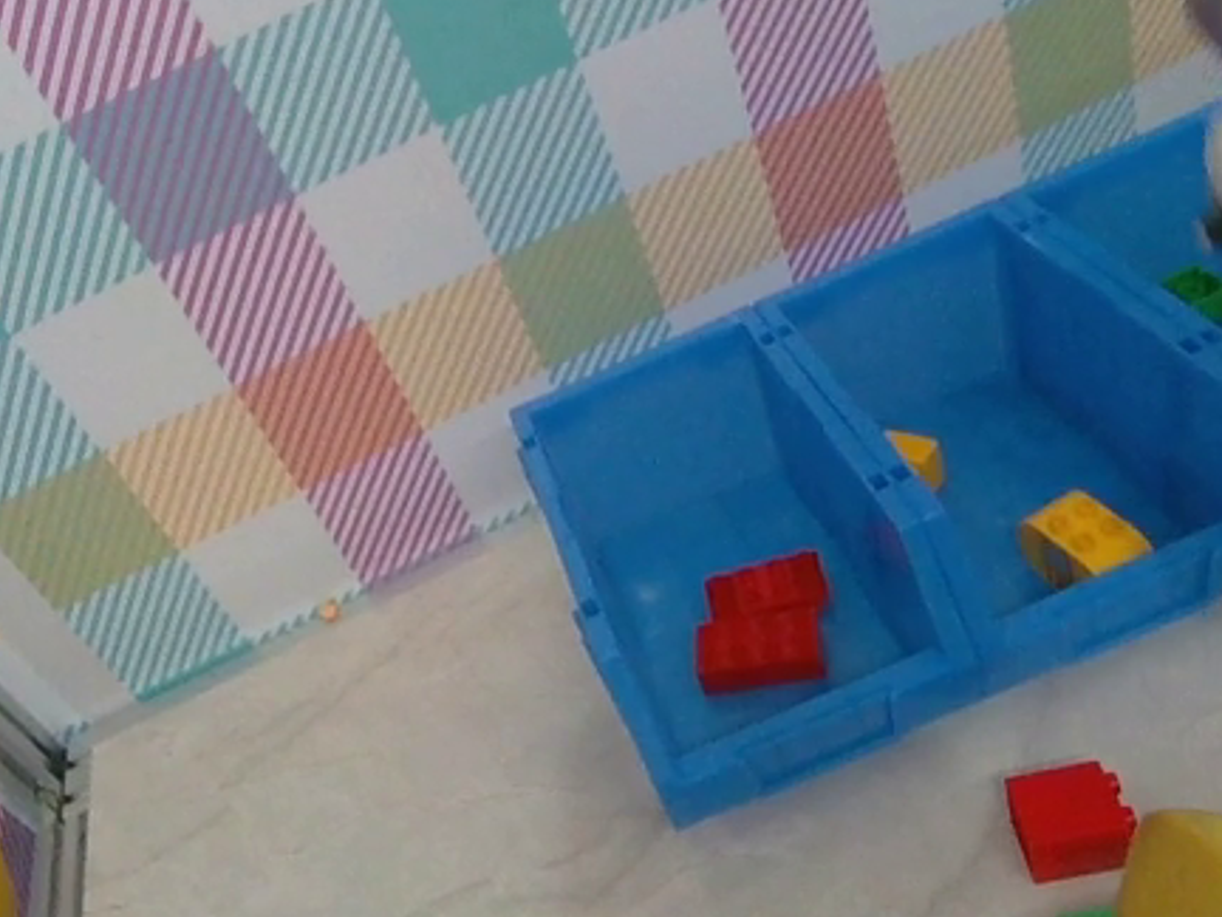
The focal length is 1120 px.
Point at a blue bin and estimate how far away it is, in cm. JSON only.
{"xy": [691, 465], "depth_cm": 67.2}
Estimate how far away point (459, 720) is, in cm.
63.1
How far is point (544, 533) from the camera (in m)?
0.726
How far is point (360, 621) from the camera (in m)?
0.723
